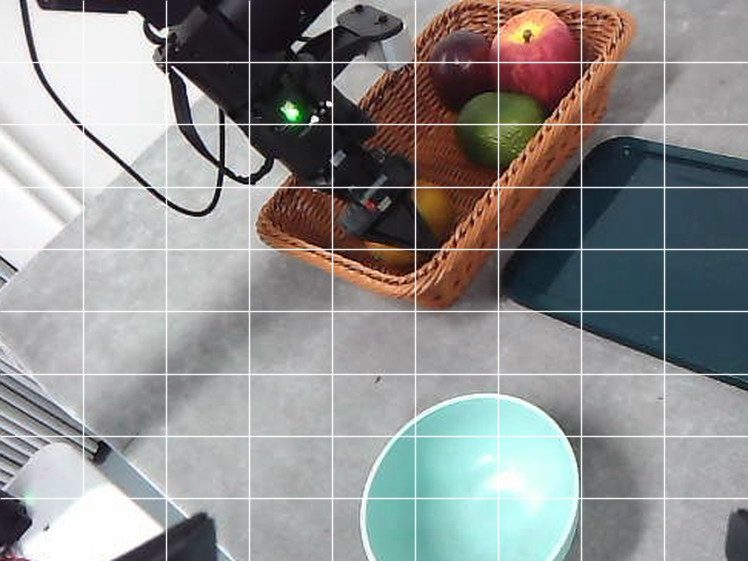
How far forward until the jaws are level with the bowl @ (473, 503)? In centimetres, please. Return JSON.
{"answer_cm": 24.7}
